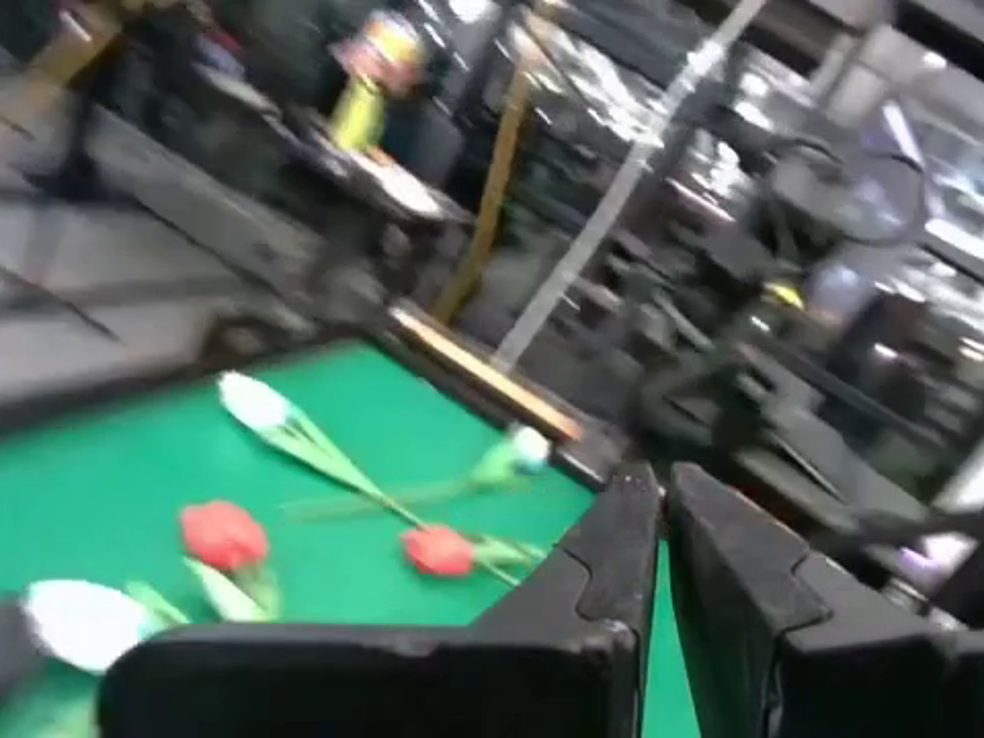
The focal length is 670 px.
Q1. To shove the red flower at 226,544 toward the middle of the image, which side of it do you press on, left or right?
1: right 2: left
A1. 2: left

Q2. From the wrist camera's view, if the gripper slides left, is it moving toward or away from the green leaf at 236,605?
1: away from 2: toward
A2. 2: toward

Q3. In the picture, is moving to the red flower at 226,544 from the centre a move away from or towards the right edge?
1: towards 2: away from
A3. 2: away from

